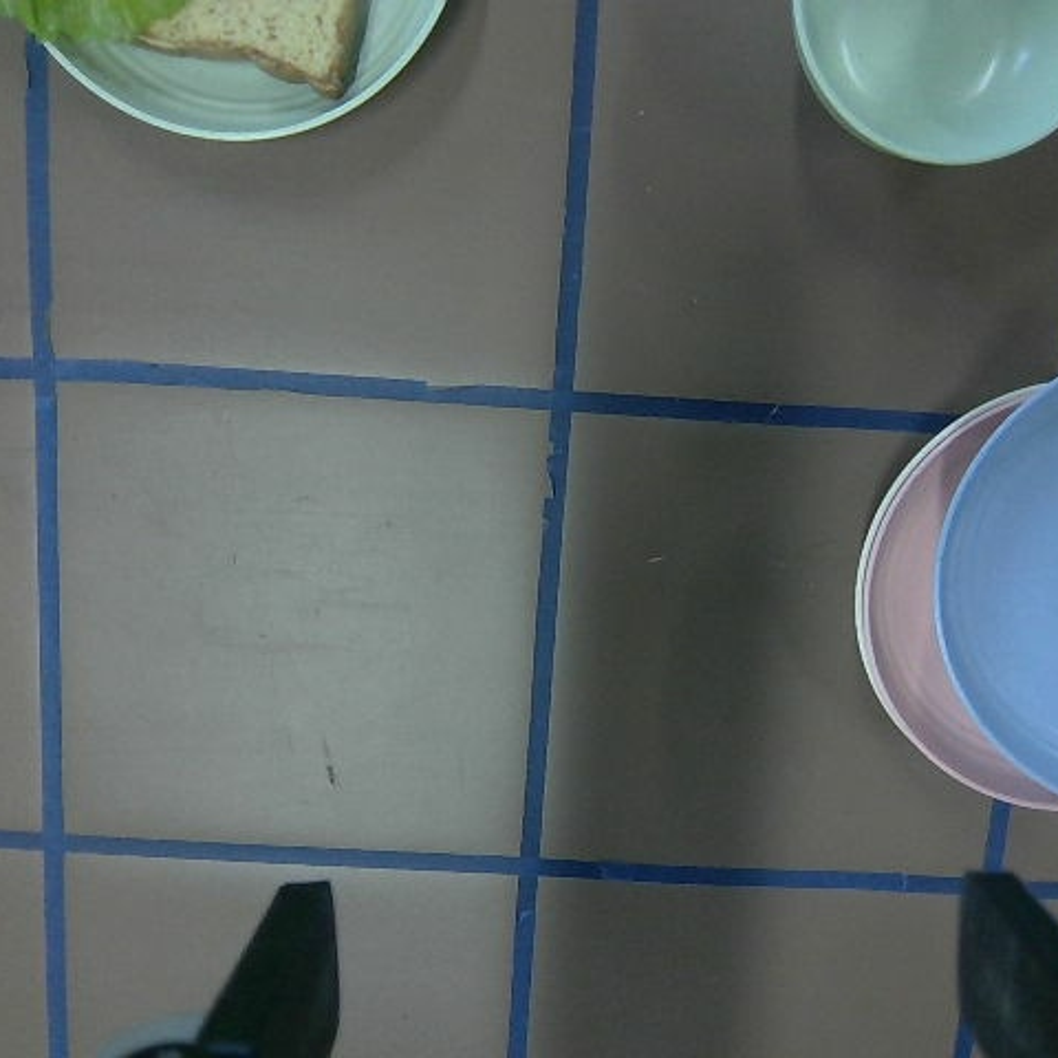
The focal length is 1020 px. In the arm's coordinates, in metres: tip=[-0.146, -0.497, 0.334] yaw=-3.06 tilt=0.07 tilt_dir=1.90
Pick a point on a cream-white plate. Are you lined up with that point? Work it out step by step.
Cream-white plate: at (190, 98)
Spot straight below the gripper: (574, 525)
Error right in the image ≈ -0.169 m
Error up in the image ≈ 0.196 m
Image right, in the arm's axes = (cos(yaw), sin(yaw)) = (cos(-3.06), sin(-3.06)) = (-0.997, -0.082)
Image up, in the arm's axes = (-sin(yaw), cos(yaw)) = (0.082, -0.997)
Move = error right × image right + error up × image up = -0.169 × (-0.997, -0.082) + 0.196 × (0.082, -0.997) = (0.185, -0.182) m
New position = tip + move = (-0.146, -0.497) + (0.185, -0.182) = (0.039, -0.679) m
Distance to move = √(0.185² + (-0.182)²) = 0.260 m
Lined up (within 0.02 m)? 0.260 ≥ 0.02, so no
